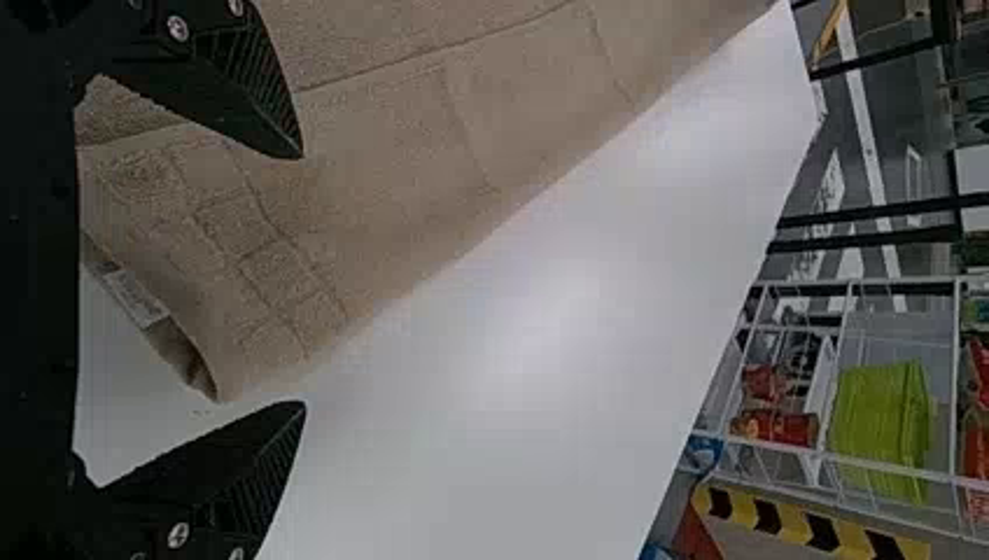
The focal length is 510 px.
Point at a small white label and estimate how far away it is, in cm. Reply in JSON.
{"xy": [145, 309], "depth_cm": 21.6}
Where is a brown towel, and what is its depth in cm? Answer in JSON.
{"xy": [253, 250], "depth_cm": 26.3}
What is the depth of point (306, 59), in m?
0.28
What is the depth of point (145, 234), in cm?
21.4
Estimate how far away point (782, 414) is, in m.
1.61
